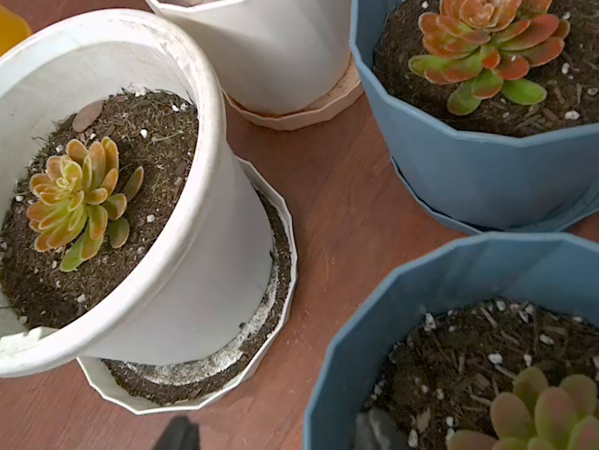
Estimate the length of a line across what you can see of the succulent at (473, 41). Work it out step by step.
Real size: about 5.7 cm
Endpoints: (419, 25), (545, 62)
Apparent size = sqrt((545 - 419)^2 + (62 - 25)^2) = 131 px
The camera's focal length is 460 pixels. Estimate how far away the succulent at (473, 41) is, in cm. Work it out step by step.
Distance from the camera = focal length * real size / apparent size = 460 * 5.7 / 131 = 20.0 cm
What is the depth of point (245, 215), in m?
0.24
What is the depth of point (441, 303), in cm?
18.5
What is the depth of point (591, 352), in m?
0.17
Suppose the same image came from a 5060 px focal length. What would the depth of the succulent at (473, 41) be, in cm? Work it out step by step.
Distance from the camera = focal length * real size / apparent size = 5060 * 5.7 / 131 = 220.2 cm
